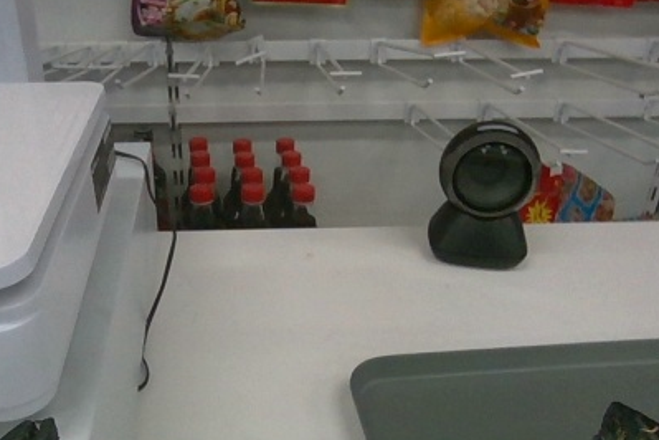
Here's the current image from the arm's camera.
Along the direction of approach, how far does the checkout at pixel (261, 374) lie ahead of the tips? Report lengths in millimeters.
329

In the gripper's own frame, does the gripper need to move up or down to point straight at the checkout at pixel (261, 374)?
down

